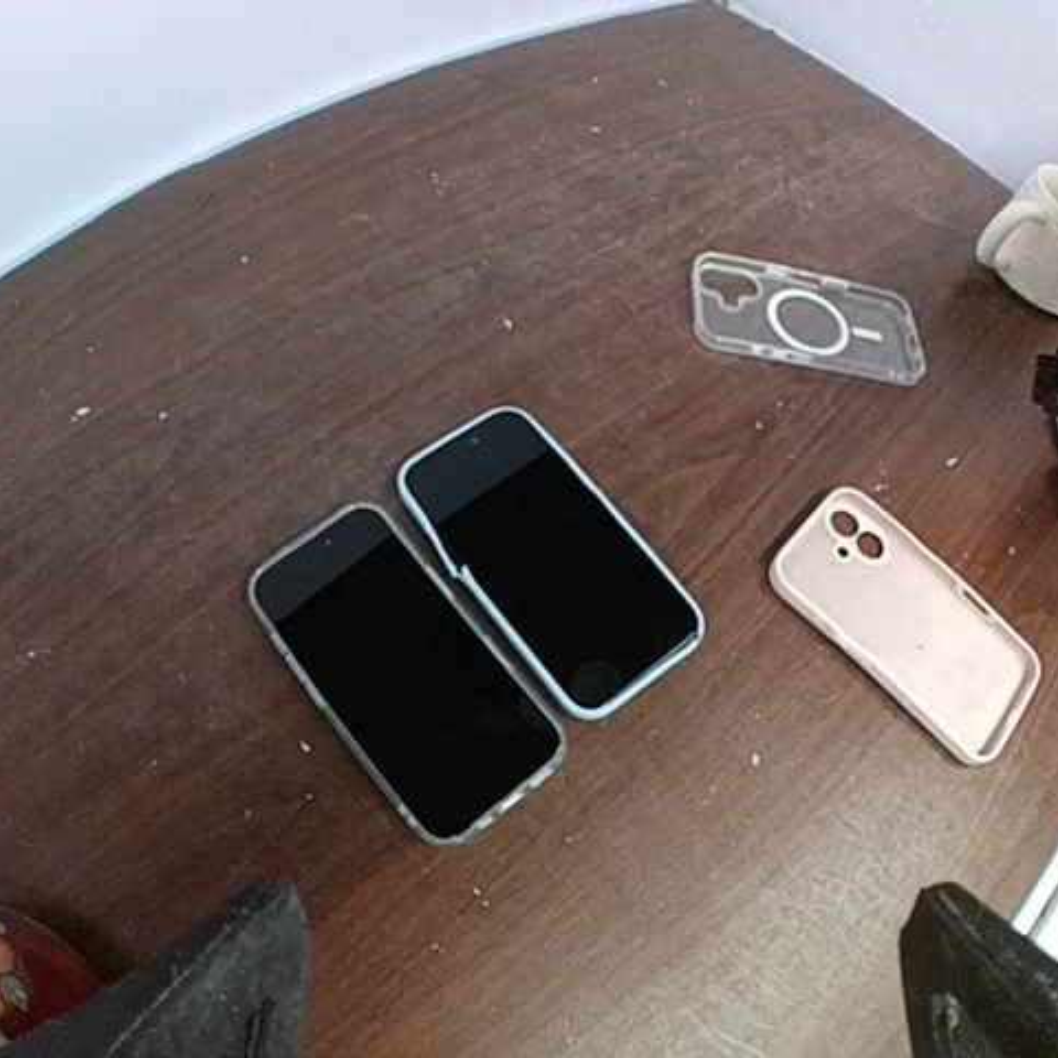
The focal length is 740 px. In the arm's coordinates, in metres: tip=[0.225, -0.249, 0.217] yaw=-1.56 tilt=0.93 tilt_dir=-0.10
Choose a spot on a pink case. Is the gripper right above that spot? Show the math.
Pink case: pixel (891, 605)
Going straight down, the gripper lands at: (533, 923)
Offset right in the image ~ 0.176 m
Offset up in the image ~ 0.149 m
Image right, in the arm's axes = (cos(yaw), sin(yaw)) = (cos(-1.56), sin(-1.56)) = (0.011, -1.000)
Image up, in the arm's axes = (-sin(yaw), cos(yaw)) = (1.000, 0.011)
Move = offset right * image right + offset up * image up = 0.176 * (0.011, -1.000) + 0.149 * (1.000, 0.011) = (0.151, -0.174) m
Goal = tip + move = (0.225, -0.249) + (0.151, -0.174) = (0.376, -0.423) m
Distance to move = sqrt(0.151**2 + (-0.174)**2) = 0.230 m
Lined up (within 0.02 m)? 0.230 >= 0.02, so no
